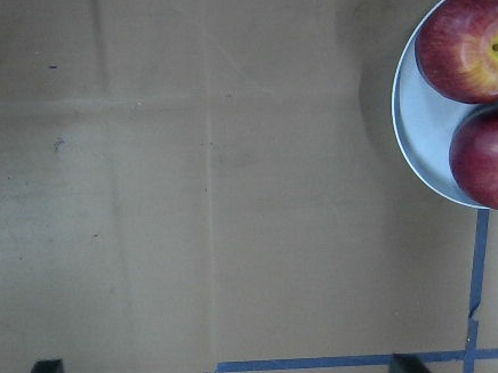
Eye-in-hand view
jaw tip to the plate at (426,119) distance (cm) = 33.3
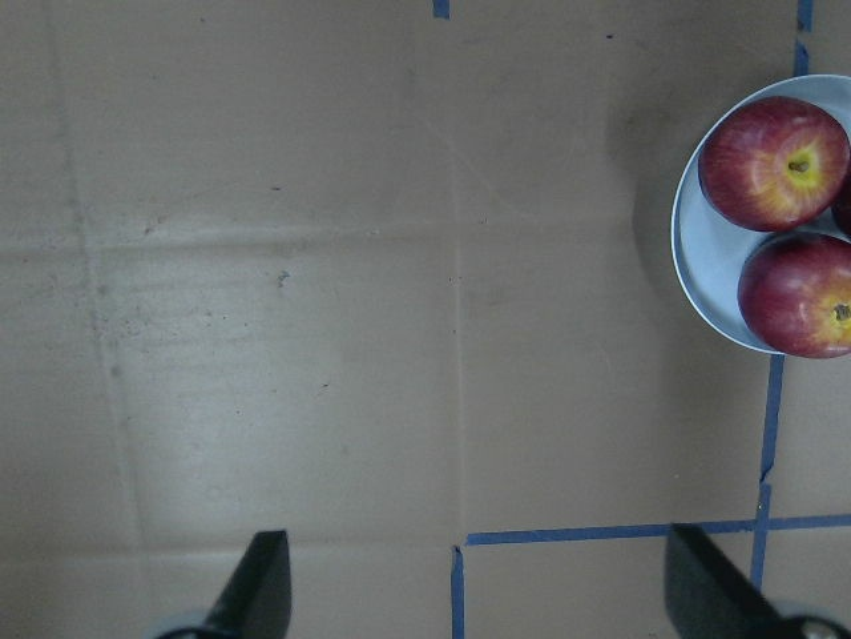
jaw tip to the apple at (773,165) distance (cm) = 29.7
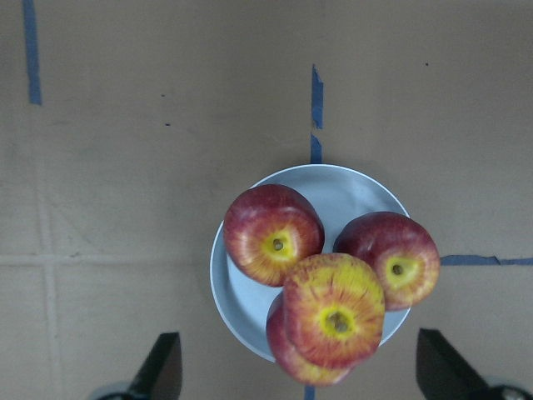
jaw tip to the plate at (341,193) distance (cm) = 19.2
